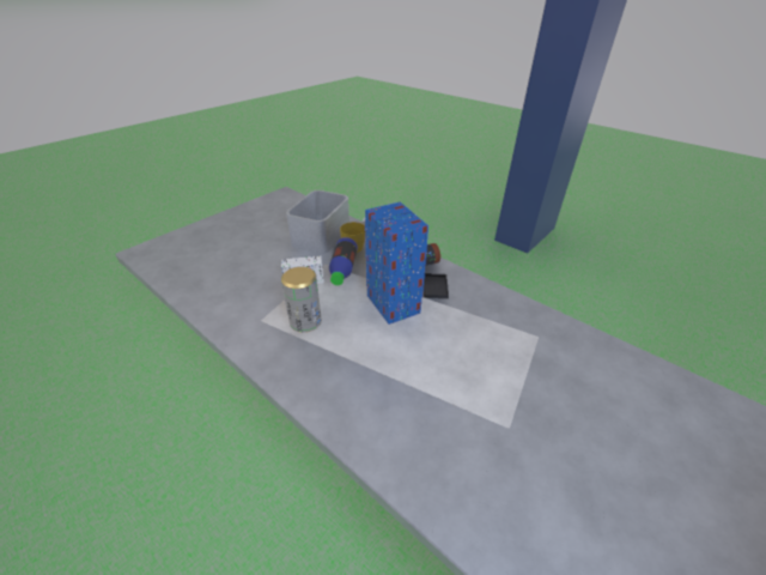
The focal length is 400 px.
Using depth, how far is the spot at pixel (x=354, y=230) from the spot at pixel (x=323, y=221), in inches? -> Approx. 4 inches.
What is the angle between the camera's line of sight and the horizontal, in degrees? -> Approx. 39 deg.
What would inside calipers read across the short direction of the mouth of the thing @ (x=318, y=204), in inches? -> Approx. 4 inches.
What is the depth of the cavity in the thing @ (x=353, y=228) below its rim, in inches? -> Approx. 2 inches.
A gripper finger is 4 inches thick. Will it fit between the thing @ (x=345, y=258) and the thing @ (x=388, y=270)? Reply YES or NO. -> NO.
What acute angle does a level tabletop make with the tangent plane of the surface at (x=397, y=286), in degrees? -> Approx. 90 deg.
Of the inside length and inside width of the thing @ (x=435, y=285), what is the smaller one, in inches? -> Approx. 2 inches.
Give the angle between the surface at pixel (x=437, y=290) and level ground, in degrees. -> Approx. 4 deg.
